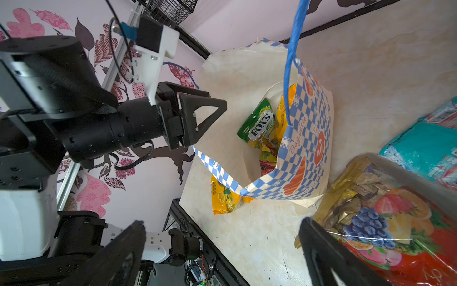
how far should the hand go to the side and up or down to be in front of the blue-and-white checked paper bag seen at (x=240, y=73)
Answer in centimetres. Slide 4.3 cm to the right and 4.0 cm up.
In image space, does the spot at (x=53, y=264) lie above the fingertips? No.
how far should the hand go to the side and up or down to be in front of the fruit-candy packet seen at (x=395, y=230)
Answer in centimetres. Slide 22.5 cm to the right and 10.8 cm down.
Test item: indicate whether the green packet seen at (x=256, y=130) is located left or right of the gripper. Right, as far as I can tell.
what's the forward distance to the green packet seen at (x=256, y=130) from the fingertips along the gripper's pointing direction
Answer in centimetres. 38.8 cm more.
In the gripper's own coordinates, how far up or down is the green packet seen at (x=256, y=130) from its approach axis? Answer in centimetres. The up/down move of the end effector in its own frame that lines it up with the green packet seen at (x=256, y=130) is 11.4 cm down.
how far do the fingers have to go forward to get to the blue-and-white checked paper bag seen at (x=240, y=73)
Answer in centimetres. 39.1 cm.
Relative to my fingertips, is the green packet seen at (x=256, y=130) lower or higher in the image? The green packet seen at (x=256, y=130) is higher in the image.
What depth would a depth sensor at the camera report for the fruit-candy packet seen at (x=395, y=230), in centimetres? Looks like 20.9 cm.
